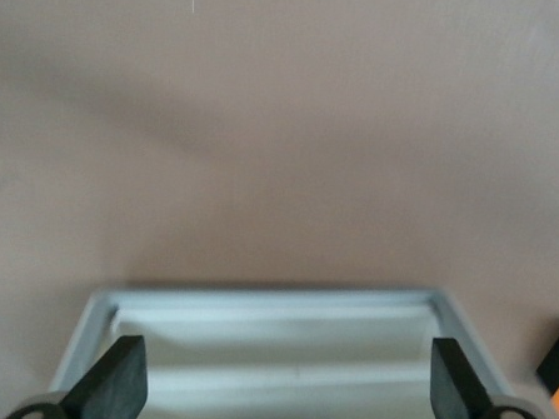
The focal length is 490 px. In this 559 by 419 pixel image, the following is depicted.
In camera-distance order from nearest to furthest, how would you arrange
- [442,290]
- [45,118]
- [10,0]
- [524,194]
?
[10,0] → [45,118] → [524,194] → [442,290]

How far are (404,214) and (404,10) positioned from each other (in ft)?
0.500

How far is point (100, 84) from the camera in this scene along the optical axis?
32.5 cm

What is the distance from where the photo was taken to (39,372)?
437mm

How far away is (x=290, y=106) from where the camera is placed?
33.4cm

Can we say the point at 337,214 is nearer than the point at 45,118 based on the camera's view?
No

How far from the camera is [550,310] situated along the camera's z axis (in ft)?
1.393

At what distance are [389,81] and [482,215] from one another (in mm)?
137

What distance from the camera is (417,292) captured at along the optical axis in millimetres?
403

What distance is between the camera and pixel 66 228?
1.227 feet

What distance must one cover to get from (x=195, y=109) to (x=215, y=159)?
39 mm

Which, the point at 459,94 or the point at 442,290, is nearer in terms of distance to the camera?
the point at 459,94

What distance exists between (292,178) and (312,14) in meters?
0.116

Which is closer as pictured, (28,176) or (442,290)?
(28,176)

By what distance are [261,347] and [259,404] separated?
6.2 cm

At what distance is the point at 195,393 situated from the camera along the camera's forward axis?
33.1cm

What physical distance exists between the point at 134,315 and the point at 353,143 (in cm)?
21.0

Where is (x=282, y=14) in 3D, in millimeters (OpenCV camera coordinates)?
(2, -125, 305)

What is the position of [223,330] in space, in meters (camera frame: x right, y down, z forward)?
(-0.043, 0.095, 0.391)

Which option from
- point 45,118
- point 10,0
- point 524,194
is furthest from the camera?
point 524,194

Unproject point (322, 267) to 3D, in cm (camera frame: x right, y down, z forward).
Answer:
(3.5, 4.6, 39.6)

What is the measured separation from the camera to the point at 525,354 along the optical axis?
0.447 meters

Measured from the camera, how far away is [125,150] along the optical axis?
34.6 centimetres
